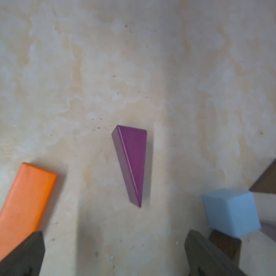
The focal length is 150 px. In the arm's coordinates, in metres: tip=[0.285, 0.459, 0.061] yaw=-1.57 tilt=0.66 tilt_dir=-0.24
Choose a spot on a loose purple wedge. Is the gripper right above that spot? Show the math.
Loose purple wedge: at (131, 164)
Going straight down, the gripper lands at: (108, 216)
Offset right in the picture: about 0.016 m
Offset up in the picture: about 0.042 m
Picture right, in the arm's axes = (cos(yaw), sin(yaw)) = (cos(-1.57), sin(-1.57)) = (0.001, -1.000)
Picture up, in the arm's axes = (-sin(yaw), cos(yaw)) = (1.000, 0.001)
Move = offset right * picture right + offset up * picture up = 0.016 * (0.001, -1.000) + 0.042 * (1.000, 0.001) = (0.042, -0.016) m
New position = tip + move = (0.285, 0.459) + (0.042, -0.016) = (0.327, 0.443) m
Length of the move = sqrt(0.042^2 + (-0.016)^2) = 0.045 m
Lined up (within 0.02 m)? 0.045 >= 0.02, so no
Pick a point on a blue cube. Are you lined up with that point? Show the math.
Blue cube: at (231, 212)
Going straight down, the gripper lands at: (108, 216)
Offset right in the picture: about 0.101 m
Offset up in the picture: about 0.005 m
Picture right, in the arm's axes = (cos(yaw), sin(yaw)) = (cos(-1.57), sin(-1.57)) = (0.001, -1.000)
Picture up, in the arm's axes = (-sin(yaw), cos(yaw)) = (1.000, 0.001)
Move = offset right * picture right + offset up * picture up = 0.101 * (0.001, -1.000) + 0.005 * (1.000, 0.001) = (0.005, -0.101) m
New position = tip + move = (0.285, 0.459) + (0.005, -0.101) = (0.290, 0.358) m
Length of the move = sqrt(0.005^2 + (-0.101)^2) = 0.101 m
Lined up (within 0.02 m)? 0.101 >= 0.02, so no
